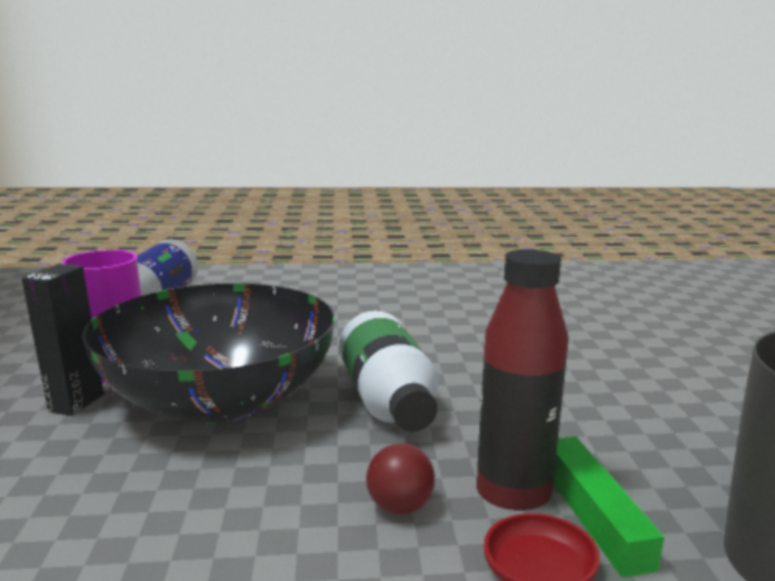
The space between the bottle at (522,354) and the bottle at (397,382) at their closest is 44 millimeters.
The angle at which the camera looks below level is 19°.
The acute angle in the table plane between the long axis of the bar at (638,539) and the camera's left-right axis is 79°.
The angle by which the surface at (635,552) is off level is 90°.
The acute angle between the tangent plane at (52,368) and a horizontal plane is 90°.
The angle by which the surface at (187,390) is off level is 74°.
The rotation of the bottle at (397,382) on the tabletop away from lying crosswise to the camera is 75°.
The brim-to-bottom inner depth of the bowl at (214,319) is 59 millimeters.
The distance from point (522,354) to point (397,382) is 120 millimeters.
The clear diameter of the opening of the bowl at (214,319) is 169 millimeters.
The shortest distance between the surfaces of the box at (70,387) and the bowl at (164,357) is 5 millimeters.
